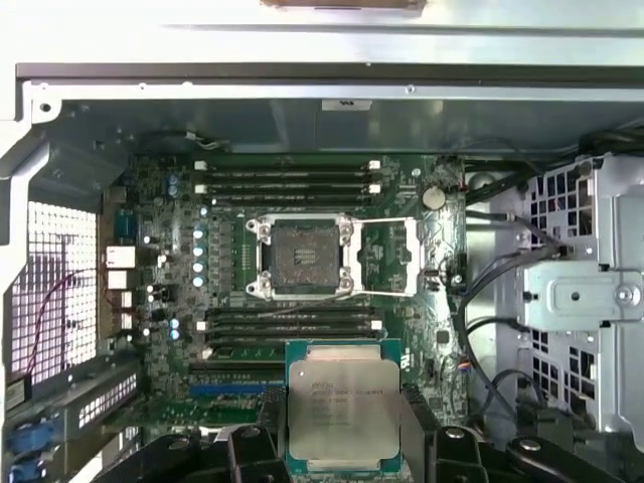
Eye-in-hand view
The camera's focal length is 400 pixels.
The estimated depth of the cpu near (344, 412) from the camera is 153 mm.
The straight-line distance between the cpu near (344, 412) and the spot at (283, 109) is 174 mm.
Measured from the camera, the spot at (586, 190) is 292 mm away.
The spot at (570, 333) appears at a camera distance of 308 mm.
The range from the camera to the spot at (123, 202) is 341 mm.
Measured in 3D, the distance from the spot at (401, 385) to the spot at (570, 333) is 224 mm.
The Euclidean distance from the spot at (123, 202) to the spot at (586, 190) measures 369 mm.
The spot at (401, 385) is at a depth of 155 mm.
